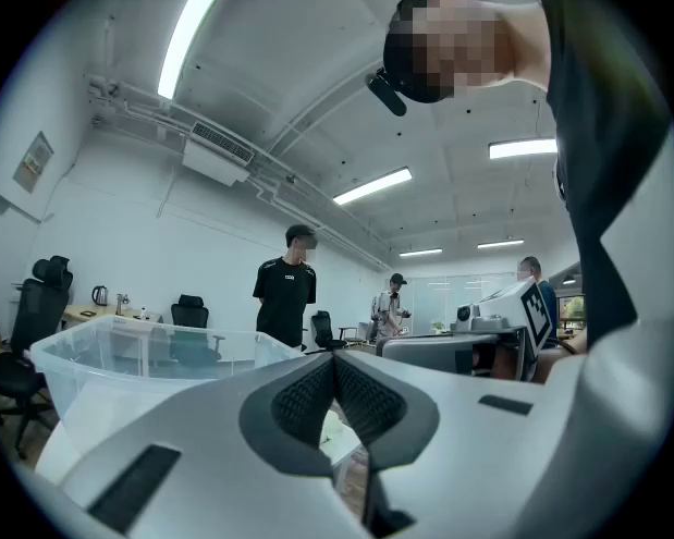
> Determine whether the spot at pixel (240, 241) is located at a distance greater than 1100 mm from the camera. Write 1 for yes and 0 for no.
1
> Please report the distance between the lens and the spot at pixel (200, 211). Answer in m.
2.101 m or so.
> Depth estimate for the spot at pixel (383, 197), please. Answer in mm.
Depth: 3672 mm.
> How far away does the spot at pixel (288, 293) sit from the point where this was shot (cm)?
123.6 cm from the camera.
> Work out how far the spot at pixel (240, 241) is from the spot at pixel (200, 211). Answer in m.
~0.824 m
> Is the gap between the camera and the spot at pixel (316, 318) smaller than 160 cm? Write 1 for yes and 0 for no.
0
